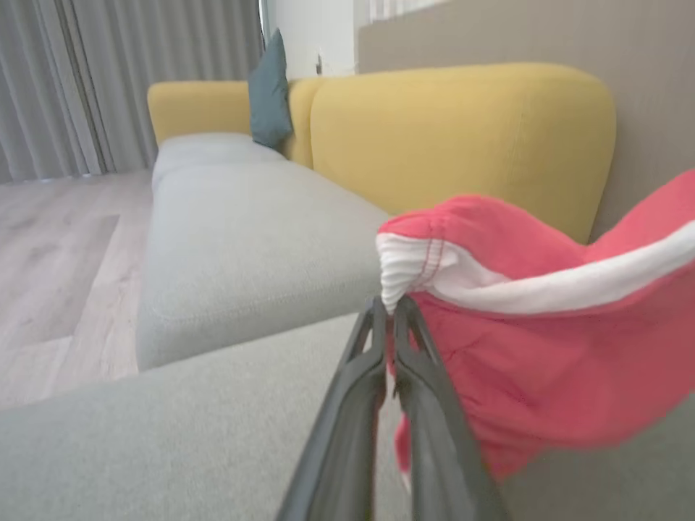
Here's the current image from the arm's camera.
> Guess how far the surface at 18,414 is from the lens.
336 millimetres
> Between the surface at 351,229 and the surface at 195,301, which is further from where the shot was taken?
the surface at 351,229
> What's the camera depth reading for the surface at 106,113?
3066 millimetres
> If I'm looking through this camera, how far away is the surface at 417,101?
819 millimetres
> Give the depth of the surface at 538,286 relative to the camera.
101 millimetres
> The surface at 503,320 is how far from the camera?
108 millimetres
